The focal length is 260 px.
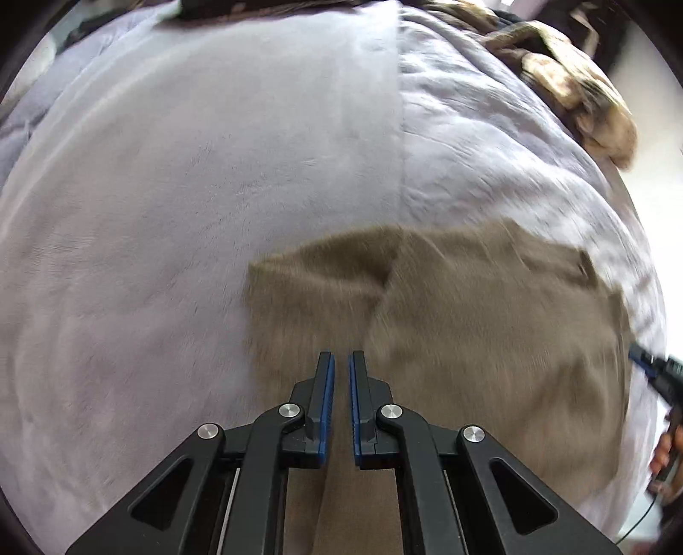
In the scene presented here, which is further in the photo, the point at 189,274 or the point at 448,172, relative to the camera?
the point at 448,172

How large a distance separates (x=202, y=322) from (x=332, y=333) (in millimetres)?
72

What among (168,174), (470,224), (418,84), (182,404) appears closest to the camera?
(182,404)

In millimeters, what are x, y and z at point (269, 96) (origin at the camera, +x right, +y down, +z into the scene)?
(-62, -170, 180)

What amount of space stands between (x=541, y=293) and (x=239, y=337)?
0.721 ft

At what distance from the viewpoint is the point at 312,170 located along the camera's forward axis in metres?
0.168

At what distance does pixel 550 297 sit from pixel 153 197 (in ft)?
1.020

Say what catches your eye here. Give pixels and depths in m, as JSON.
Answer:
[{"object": "pale lilac bedspread", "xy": [213, 192], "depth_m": 0.150}, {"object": "tan knit sweater", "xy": [469, 324], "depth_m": 0.148}]

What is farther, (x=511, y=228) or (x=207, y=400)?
(x=511, y=228)

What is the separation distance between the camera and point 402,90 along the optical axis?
8.57 inches

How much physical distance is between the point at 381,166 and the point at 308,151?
5.5cm

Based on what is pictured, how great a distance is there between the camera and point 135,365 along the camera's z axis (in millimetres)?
115

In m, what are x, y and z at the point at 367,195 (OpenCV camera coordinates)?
(0.019, -0.065, 0.172)

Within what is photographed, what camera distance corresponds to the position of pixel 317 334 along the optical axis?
13.9 centimetres

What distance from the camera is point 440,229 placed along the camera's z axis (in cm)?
17.5

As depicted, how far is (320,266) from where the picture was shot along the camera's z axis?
0.485ft

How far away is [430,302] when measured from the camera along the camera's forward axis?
0.149m

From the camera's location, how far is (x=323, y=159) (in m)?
0.172
